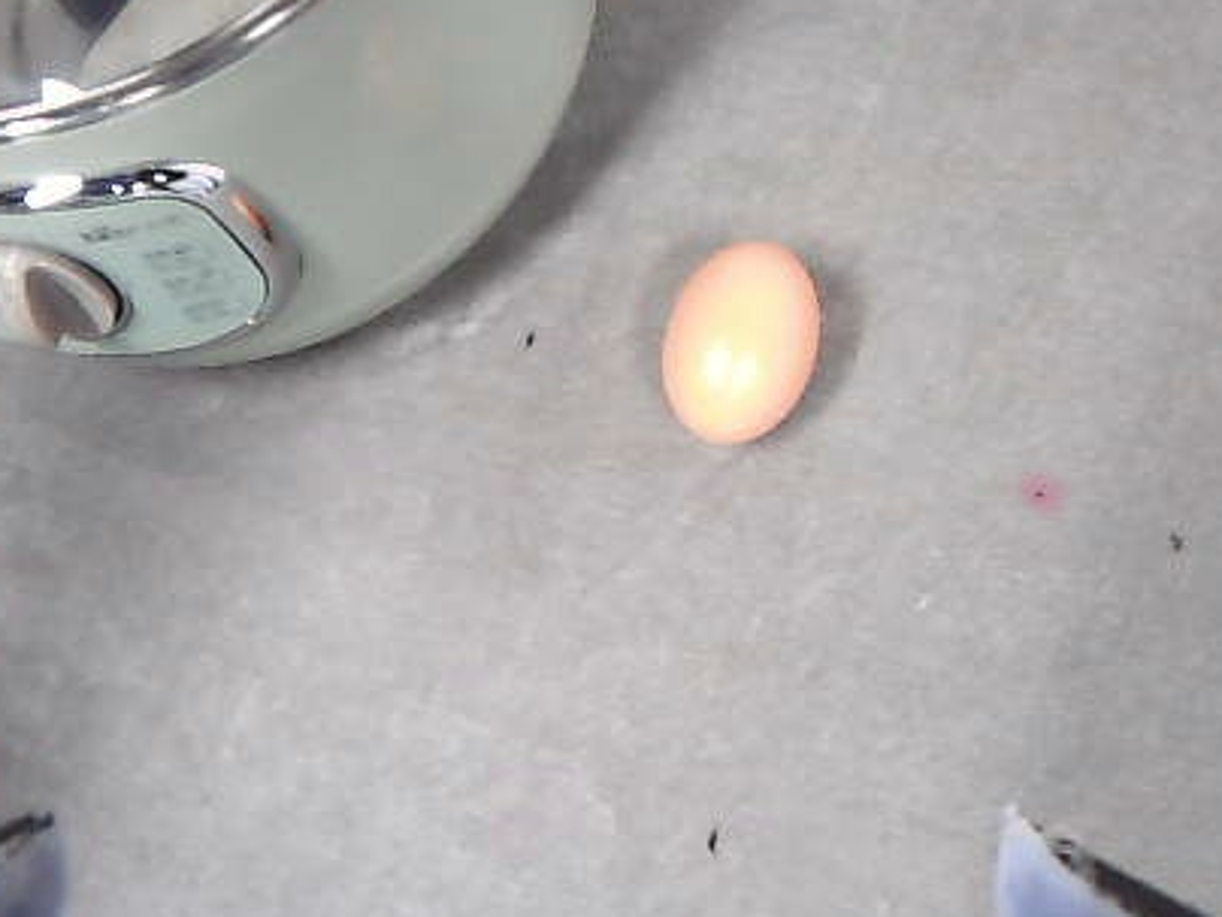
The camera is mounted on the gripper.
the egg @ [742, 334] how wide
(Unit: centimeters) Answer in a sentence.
From the image, the width of the egg @ [742, 334] is estimated at 4.3 cm.

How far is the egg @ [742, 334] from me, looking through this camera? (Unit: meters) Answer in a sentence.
The distance from the camera to the egg @ [742, 334] is 0.373 m.

